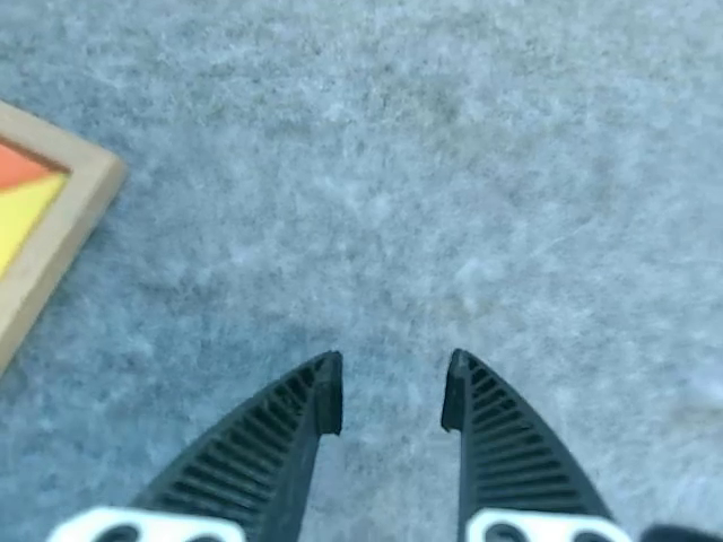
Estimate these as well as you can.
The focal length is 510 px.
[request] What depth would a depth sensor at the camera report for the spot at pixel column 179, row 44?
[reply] 6.4 in
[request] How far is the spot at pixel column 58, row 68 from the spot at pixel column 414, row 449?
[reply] 6.3 in
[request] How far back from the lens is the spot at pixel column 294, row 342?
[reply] 5.6 in
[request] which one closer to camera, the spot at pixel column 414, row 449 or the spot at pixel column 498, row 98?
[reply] The spot at pixel column 414, row 449
